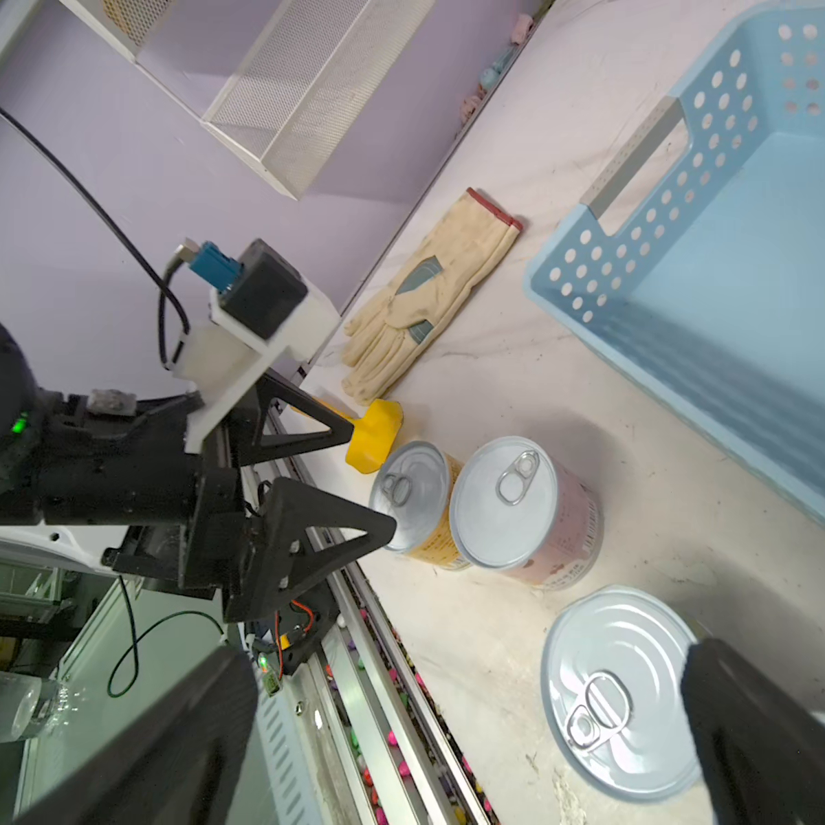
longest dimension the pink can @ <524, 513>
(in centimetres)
around 9.3 centimetres
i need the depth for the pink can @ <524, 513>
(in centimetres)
It's about 26.2 centimetres away.
